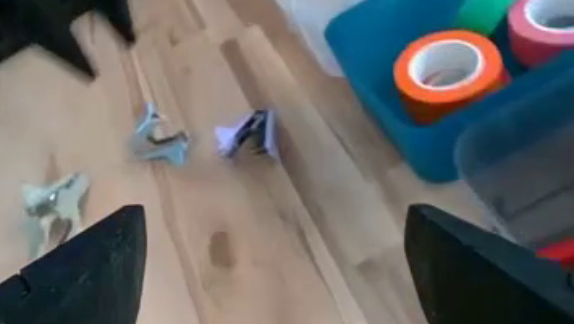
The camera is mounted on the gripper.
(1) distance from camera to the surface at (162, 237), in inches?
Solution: 15.3 inches
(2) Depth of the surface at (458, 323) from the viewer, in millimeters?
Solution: 91 millimeters
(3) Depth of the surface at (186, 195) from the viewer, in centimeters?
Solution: 40.5 centimeters
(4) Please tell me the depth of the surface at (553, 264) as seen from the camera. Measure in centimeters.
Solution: 8.2 centimeters
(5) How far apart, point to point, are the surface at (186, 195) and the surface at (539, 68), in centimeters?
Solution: 25.3 centimeters
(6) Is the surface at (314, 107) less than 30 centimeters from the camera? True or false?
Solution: False
